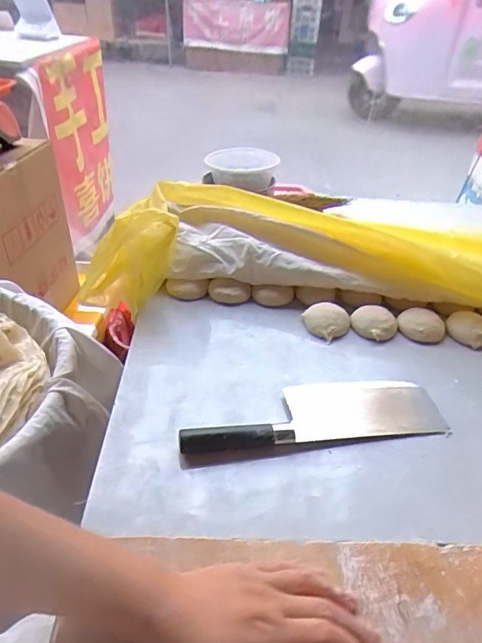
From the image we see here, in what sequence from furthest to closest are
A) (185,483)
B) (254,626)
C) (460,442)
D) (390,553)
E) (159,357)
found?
(159,357) > (460,442) > (185,483) > (390,553) > (254,626)

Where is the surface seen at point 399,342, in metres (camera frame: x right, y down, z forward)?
(0.214, 0.028, 0.629)

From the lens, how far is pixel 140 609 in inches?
12.06

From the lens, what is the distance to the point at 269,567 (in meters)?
0.358

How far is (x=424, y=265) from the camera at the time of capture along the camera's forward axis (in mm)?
666

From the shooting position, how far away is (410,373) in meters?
0.579

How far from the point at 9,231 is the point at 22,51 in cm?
122.3

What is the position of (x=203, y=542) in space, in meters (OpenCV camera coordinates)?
(-0.031, 0.187, 0.392)

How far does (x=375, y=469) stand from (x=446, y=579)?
0.113 metres

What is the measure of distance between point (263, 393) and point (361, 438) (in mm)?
119

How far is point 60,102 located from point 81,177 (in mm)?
231

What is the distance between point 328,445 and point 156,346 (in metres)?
0.255

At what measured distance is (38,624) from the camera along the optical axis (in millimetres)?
431

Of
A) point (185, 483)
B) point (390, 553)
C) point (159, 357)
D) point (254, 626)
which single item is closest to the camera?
point (254, 626)

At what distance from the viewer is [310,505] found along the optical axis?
0.429 m

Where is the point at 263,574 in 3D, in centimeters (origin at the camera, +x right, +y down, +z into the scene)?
(1.7, 19.1, 35.0)

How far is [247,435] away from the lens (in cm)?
47.0

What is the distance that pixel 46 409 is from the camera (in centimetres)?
59.7

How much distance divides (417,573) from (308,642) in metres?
0.127

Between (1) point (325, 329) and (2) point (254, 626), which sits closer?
(2) point (254, 626)

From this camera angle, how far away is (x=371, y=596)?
366 millimetres

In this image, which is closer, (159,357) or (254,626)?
(254,626)

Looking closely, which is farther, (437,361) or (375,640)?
(437,361)
